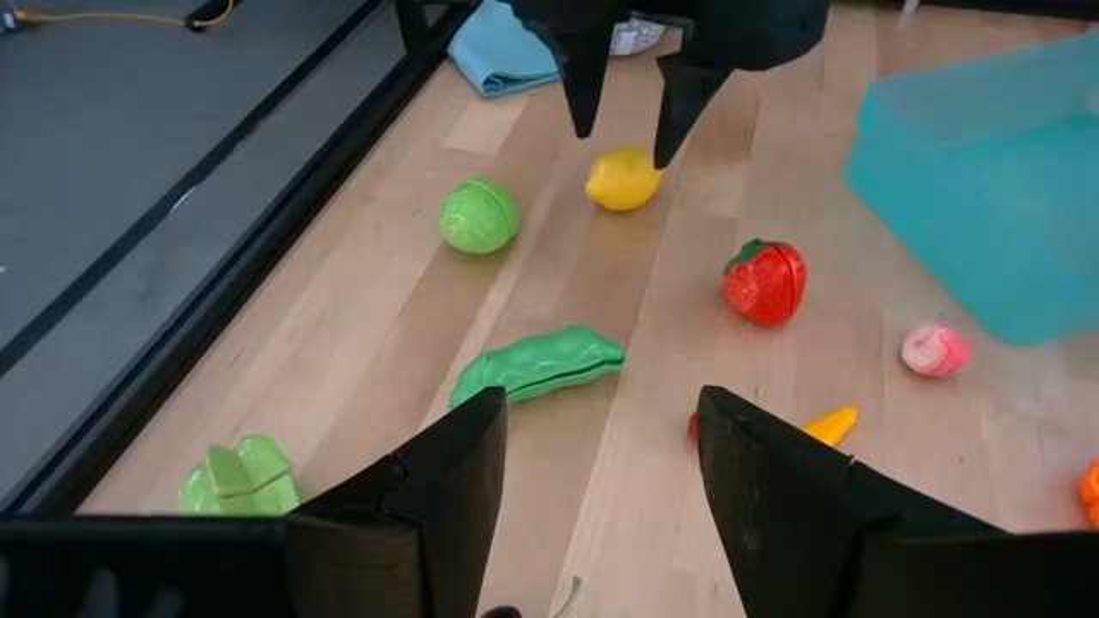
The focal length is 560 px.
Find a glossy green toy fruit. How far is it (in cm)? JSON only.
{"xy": [478, 215], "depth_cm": 34.6}
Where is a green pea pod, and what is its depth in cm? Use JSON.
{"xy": [552, 361], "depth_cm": 29.1}
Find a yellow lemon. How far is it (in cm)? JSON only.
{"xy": [624, 179], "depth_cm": 36.5}
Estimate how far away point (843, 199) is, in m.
0.393
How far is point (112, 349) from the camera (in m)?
1.376
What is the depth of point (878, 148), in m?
0.362
